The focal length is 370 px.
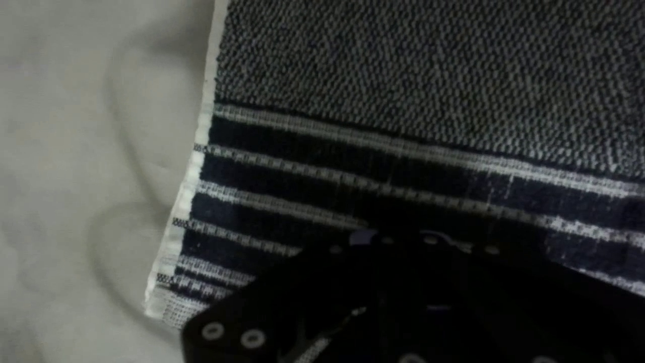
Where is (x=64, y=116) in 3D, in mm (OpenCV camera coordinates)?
(-147, -38, 210)

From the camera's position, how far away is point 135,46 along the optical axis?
202mm

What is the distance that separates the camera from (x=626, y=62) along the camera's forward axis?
14.5cm

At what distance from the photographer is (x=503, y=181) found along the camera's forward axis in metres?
0.155

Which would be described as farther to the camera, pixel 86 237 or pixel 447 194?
pixel 86 237

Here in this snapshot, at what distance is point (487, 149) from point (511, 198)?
0.89 inches

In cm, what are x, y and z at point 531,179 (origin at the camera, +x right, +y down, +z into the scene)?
(8.6, -0.2, 15.2)

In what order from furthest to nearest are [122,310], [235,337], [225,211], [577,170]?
1. [122,310]
2. [225,211]
3. [577,170]
4. [235,337]

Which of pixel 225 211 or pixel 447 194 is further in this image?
pixel 225 211

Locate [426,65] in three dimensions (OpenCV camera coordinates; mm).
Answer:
(44, -50, 158)

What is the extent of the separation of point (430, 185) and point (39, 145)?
8.55 inches

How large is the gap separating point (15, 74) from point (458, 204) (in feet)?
0.829

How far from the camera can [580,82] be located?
148 mm

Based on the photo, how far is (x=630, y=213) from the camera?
14.7 centimetres

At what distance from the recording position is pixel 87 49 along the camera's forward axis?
0.677ft

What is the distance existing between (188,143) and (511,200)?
0.525 feet

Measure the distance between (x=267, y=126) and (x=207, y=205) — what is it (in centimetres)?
5.0

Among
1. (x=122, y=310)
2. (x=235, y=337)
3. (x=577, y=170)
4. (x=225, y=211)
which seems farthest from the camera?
(x=122, y=310)

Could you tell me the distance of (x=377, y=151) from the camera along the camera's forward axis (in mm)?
164

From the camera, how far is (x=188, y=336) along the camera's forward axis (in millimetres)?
83

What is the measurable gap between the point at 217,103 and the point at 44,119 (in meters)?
0.114

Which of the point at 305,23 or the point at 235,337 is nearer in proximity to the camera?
the point at 235,337

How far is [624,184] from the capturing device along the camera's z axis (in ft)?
0.481
